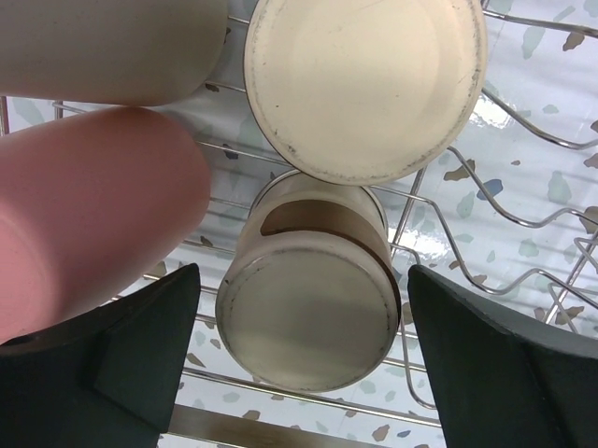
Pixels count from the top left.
1. How far sideways must you move the gripper to be aligned with the rack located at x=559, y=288?
A: right 17.2 cm
B: left 17.2 cm
A
2. Is the rack beyond where the jaws end up after a 10 cm advance along their pointing direction?
A: No
B: Yes
A
